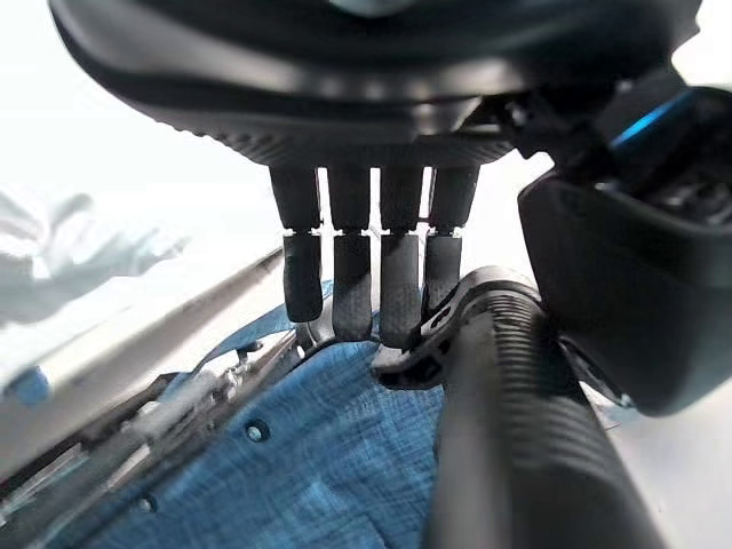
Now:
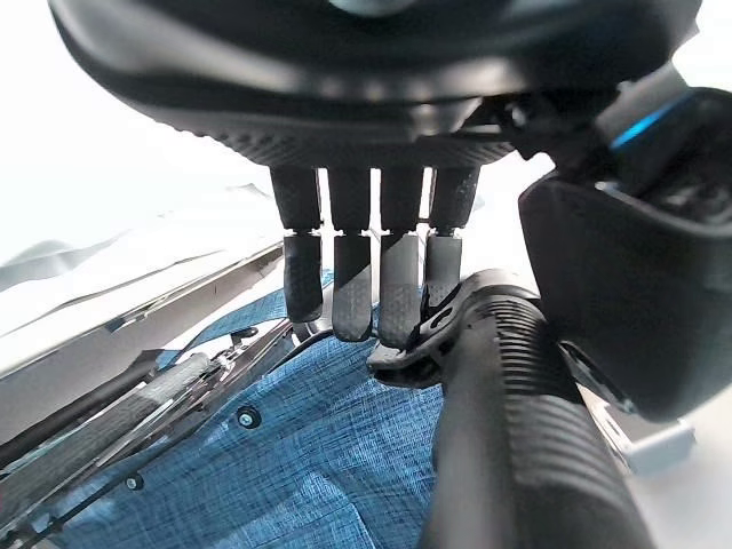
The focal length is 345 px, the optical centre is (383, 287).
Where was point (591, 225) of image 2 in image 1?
on the gripper
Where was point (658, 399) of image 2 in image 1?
on the gripper
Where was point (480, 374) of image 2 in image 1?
on the gripper
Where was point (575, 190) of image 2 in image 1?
on the gripper
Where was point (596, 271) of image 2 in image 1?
on the gripper
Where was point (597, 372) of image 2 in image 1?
on the gripper
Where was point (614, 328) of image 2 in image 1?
on the gripper
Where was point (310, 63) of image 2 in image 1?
on the gripper
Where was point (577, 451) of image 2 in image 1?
on the gripper
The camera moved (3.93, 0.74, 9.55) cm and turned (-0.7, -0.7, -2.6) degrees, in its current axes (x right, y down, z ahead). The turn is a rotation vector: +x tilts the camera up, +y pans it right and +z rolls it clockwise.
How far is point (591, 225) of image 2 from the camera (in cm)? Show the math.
Match in image 1: it moves with the camera, so can't triangulate
Estimated depth ≈ 6.4 cm
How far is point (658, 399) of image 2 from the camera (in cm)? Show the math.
Match in image 1: it moves with the camera, so can't triangulate
Estimated depth ≈ 6.4 cm
